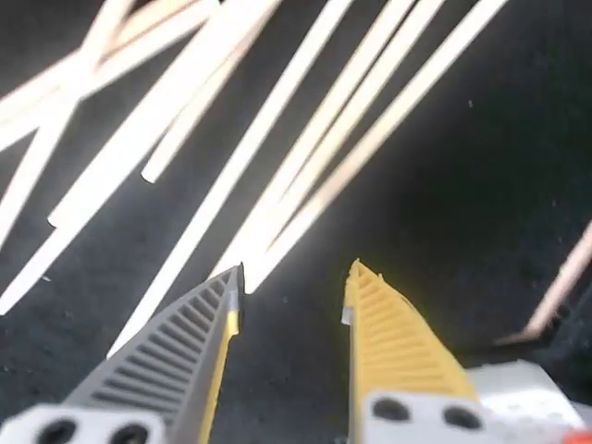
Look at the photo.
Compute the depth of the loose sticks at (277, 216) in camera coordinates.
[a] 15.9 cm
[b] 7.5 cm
a
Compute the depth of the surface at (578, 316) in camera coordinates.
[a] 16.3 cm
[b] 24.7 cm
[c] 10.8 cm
a
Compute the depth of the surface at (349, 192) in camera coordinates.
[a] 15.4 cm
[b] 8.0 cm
a
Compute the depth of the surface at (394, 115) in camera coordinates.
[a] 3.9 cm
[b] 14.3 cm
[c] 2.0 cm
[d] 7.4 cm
b
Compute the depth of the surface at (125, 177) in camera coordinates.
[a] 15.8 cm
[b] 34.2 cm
a
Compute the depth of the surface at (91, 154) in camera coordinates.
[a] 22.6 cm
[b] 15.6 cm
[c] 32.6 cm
b
